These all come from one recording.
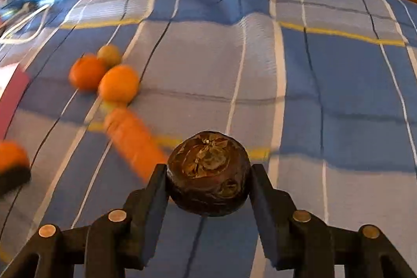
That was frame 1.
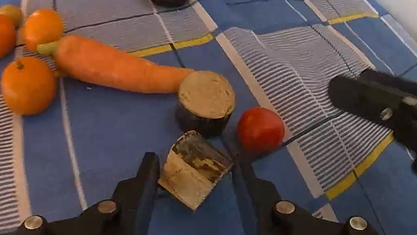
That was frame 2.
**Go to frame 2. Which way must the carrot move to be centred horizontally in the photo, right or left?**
right

